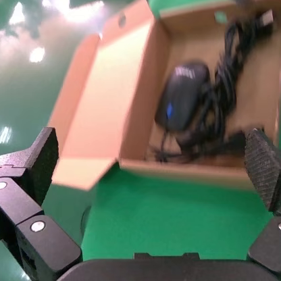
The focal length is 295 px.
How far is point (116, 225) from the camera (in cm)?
40.3
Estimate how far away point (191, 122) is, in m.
0.397
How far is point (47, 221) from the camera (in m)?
0.088
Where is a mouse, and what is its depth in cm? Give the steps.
Location: (182, 92)
Endpoints: (163, 127), (201, 62)
Size in pixels = sqrt((201 - 163)**2 + (127 - 62)**2) = 75 px
True size ~ 10.7 cm
Distance = focal length * true size / size in pixels = 295 * 10.7 / 75 = 42.1 cm
